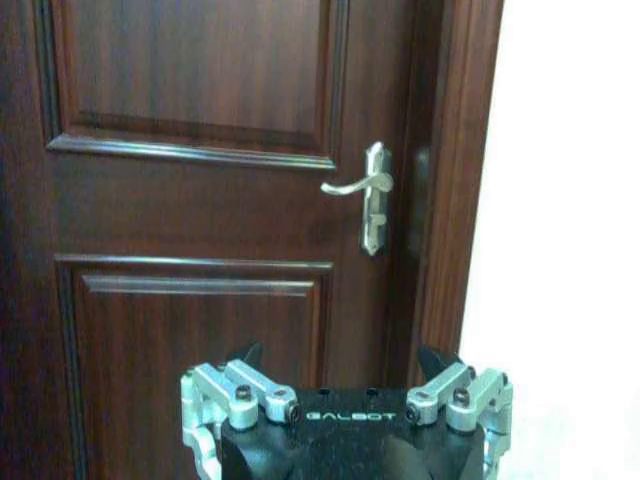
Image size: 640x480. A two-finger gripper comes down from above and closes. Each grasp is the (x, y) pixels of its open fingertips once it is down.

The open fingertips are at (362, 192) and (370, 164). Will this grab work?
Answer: Yes

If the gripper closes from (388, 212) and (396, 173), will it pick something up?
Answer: No

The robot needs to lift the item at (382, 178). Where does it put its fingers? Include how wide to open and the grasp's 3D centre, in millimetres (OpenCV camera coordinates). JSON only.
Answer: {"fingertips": [[353, 171], [353, 196]], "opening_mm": 34, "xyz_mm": [50, -78, 571]}

